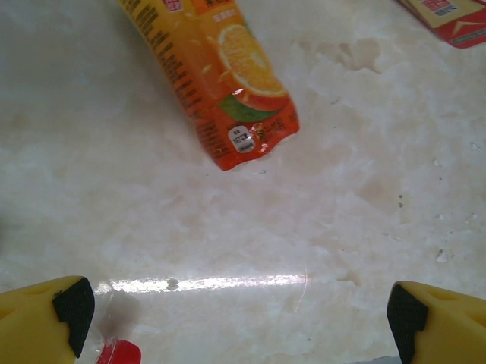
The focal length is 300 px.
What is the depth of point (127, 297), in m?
0.208
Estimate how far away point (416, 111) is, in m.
0.267
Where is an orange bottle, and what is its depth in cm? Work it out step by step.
Location: (227, 98)
Edges: (173, 88), (255, 39)
Size in the image = √((255 − 173)² + (88 − 39)²) = 96 px
Actual size ≈ 5.2 cm
Distance = focal length × actual size ÷ size in the image = 300 × 5.2 ÷ 96 = 16.2 cm
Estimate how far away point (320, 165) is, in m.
0.243
